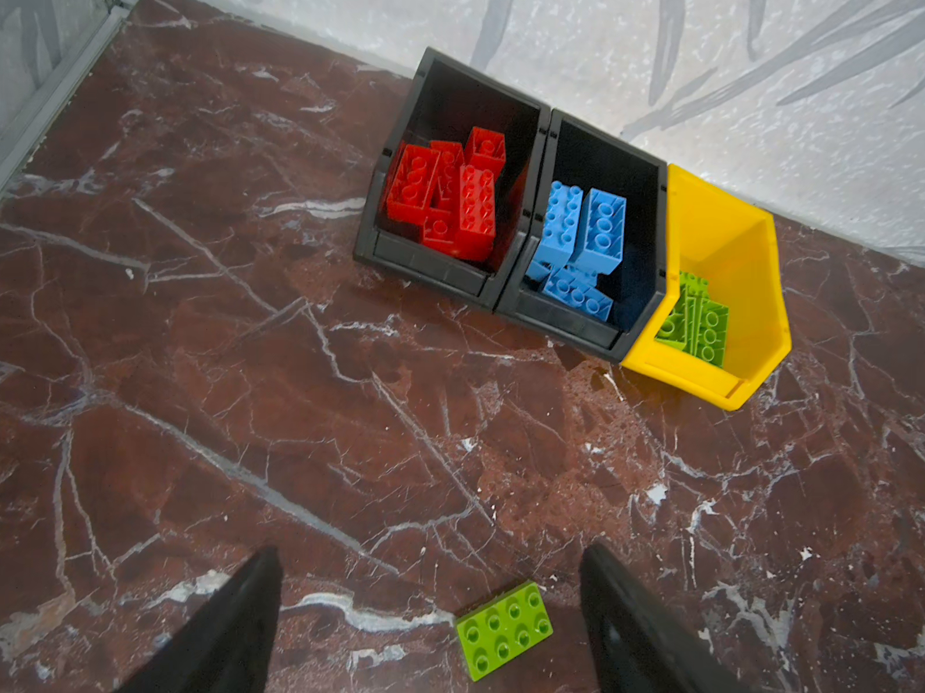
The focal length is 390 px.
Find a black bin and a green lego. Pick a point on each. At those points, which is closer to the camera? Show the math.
Black bin: pixel (454, 100), depth ≈ 36.0 cm
Green lego: pixel (505, 626), depth ≈ 26.2 cm
Depths: 26.2 < 36.0
Closer: green lego
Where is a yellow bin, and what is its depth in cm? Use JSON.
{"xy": [722, 245], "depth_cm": 39.9}
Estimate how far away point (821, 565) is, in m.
0.35
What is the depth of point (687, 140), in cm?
49.4
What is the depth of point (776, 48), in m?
0.40
